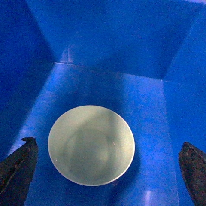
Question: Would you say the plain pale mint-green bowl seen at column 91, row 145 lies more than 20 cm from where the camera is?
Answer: Yep.

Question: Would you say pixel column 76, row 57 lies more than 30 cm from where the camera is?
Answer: Yep.

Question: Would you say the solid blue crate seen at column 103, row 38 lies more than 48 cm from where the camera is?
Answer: Nope.

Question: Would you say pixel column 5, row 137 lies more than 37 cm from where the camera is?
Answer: Nope.

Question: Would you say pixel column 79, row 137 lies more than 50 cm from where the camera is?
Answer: Nope.

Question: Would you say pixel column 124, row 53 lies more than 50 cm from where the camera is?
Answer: Nope.

